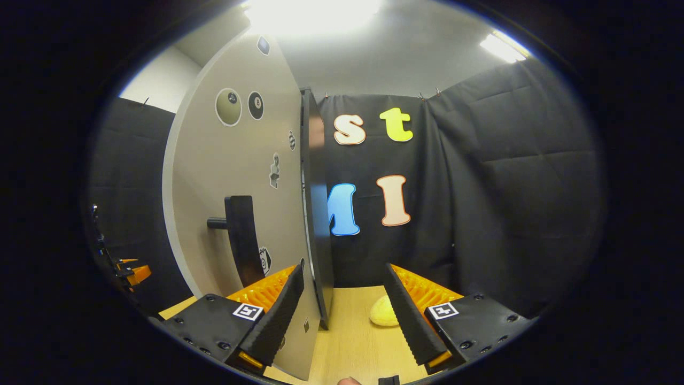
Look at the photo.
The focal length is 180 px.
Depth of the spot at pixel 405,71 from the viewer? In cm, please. 96.7 centimetres
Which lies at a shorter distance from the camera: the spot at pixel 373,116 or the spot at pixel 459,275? the spot at pixel 459,275
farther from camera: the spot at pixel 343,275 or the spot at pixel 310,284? the spot at pixel 343,275
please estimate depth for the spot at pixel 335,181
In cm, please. 84.3 centimetres
